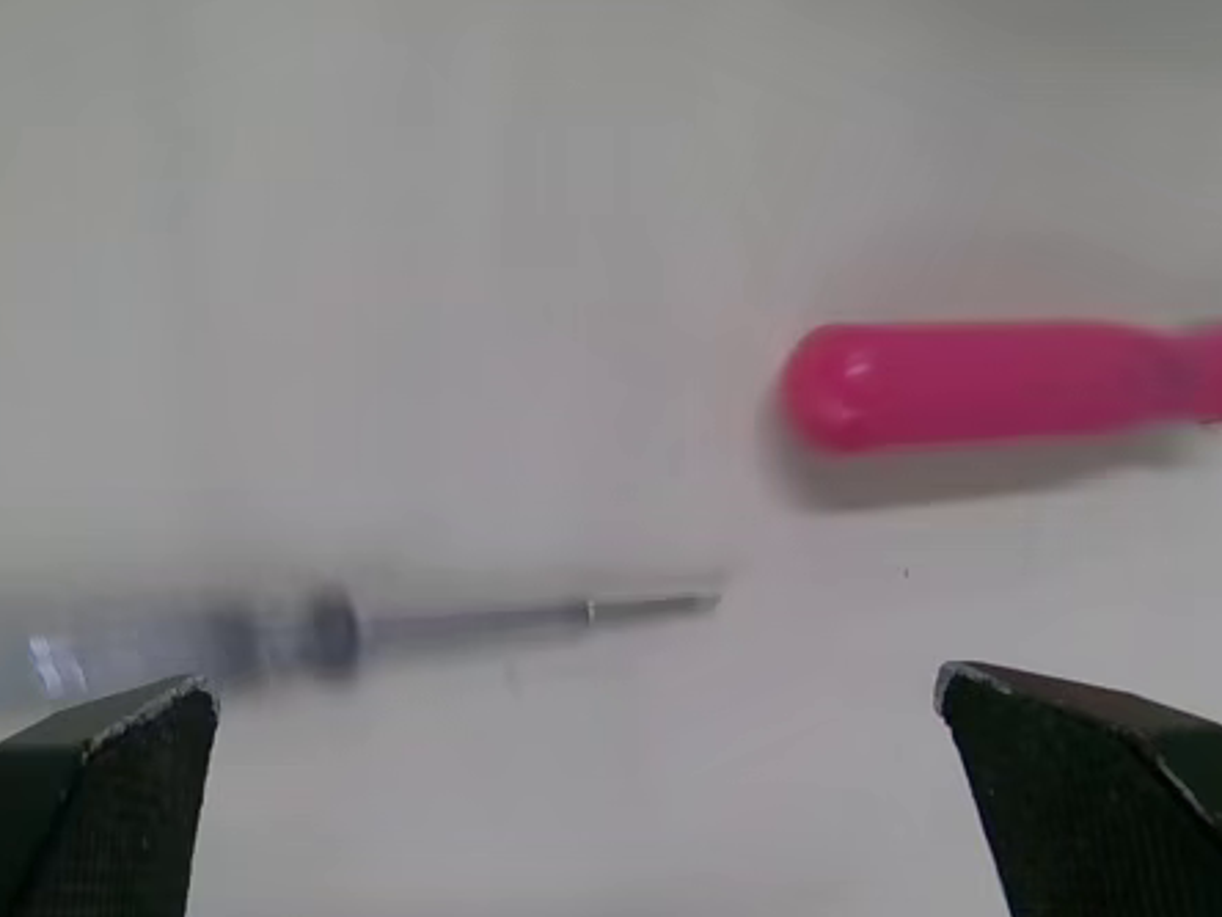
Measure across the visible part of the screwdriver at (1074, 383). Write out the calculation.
True span ≈ 1.8 cm
Endpoints: (1073, 323), (1076, 433)
Span in pixels = √((1076 - 1073)² + (433 - 323)²) = 110 px
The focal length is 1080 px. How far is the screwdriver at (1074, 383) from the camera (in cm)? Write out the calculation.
Depth = focal length × true span / span in pixels = 1080 × 1.8 / 110 = 17.7 cm
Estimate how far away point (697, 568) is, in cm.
18.2
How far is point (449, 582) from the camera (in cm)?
17.3
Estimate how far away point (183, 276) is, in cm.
15.5
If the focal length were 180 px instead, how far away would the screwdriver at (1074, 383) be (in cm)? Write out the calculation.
Depth = focal length × true span / span in pixels = 180 × 1.8 / 110 = 2.9 cm
